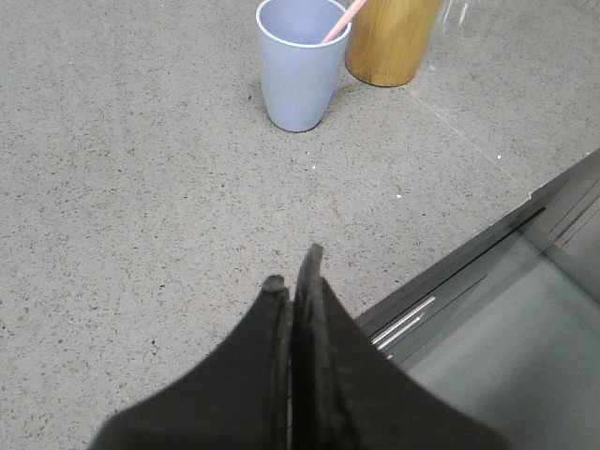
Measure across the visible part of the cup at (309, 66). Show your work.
True size ≈ 6.7 cm
Edge pixels: (261, 66), (340, 66)
Size in pixels = 340 − 261 = 79 px
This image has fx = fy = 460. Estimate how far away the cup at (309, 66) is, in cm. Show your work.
Distance from the camera = focal length × true size ÷ size in pixels = 460 × 6.7 ÷ 79 = 39.0 cm
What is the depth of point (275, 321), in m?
0.094
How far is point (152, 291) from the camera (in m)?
0.338
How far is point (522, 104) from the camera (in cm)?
49.9
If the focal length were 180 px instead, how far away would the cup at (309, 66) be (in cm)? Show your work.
Distance from the camera = focal length × true size ÷ size in pixels = 180 × 6.7 ÷ 79 = 15.3 cm
